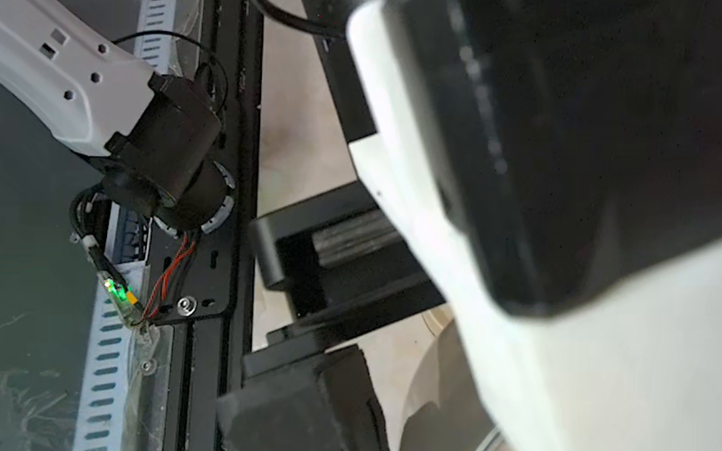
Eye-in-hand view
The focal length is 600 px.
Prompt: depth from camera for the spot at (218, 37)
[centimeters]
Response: Approx. 64.9 centimetres.

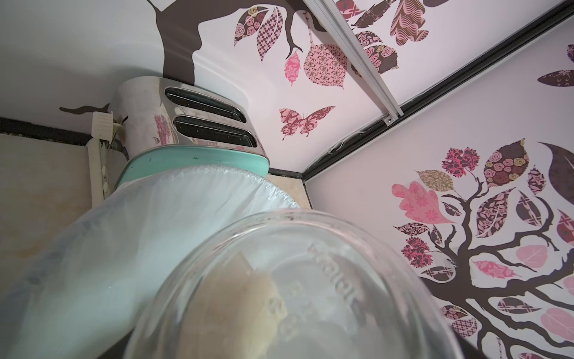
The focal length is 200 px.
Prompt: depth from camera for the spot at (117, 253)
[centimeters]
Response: Approx. 12.6 centimetres.

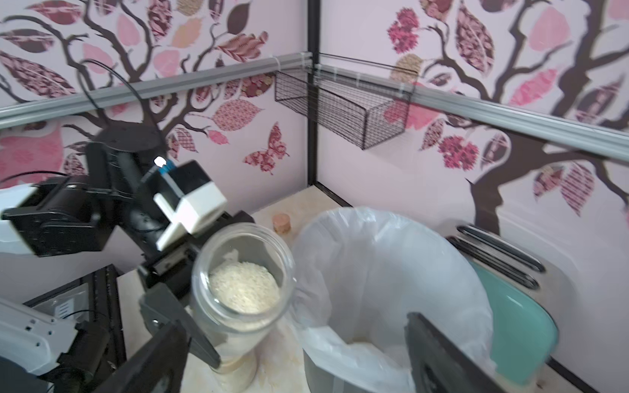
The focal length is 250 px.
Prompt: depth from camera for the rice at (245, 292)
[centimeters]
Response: Approx. 22.7 centimetres.

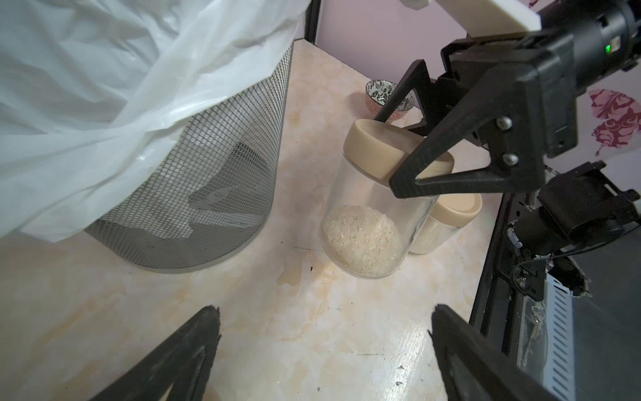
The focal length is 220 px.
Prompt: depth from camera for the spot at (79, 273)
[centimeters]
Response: Approx. 23.3 centimetres.

